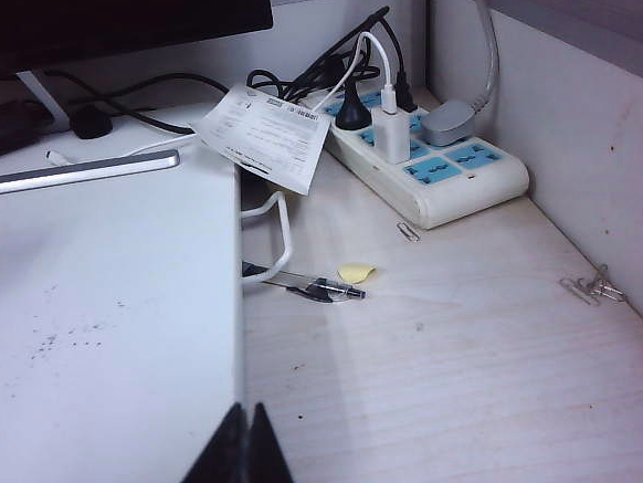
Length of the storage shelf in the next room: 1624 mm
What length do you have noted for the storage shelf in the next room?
The storage shelf in the next room is noted as 1624 mm long.
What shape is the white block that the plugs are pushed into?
A long rectangle with rounded corners.
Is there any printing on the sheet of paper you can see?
Yes, the paper has printed text on it.
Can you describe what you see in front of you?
I see a light wood-patterned desk in a corner, with a raised white surface on the left and part of a dark screen above it. Towards the back are a cluster of cables, a printed sheet of paper and some plugs. A pen, a small yellowish piece and a few paper clips lie on the desk.
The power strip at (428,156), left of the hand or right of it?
right
